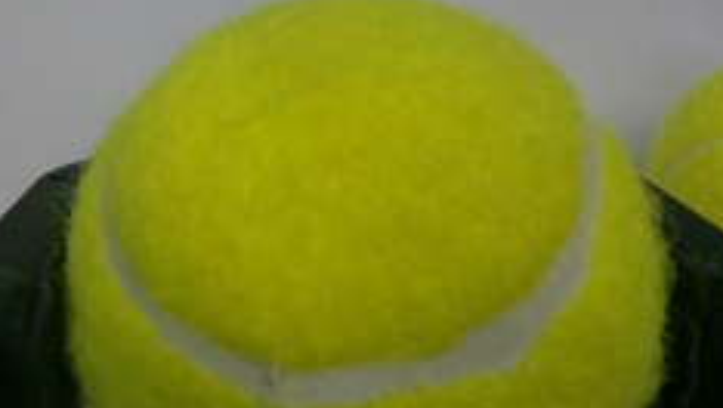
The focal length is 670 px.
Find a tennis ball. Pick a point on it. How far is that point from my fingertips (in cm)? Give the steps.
Where the fingertips would meet: at (333, 202), depth ≈ 11.2 cm
Tennis ball: at (366, 248), depth ≈ 6.2 cm
Ahead = object depth - fingertip depth = 6.2 - 11.2 = -5.0 cm
Right of the fingertips ≈ -0.1 cm
Down from the fingertips ≈ 0.1 cm
Total distance = sqrt(ahead^2 + right^2 + down^2) = sqrt((-5.0)^2 + (-0.1)^2 + 0.1^2) = 5.0 cm
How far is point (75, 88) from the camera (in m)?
0.206
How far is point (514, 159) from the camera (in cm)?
6.7
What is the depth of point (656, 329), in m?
0.069
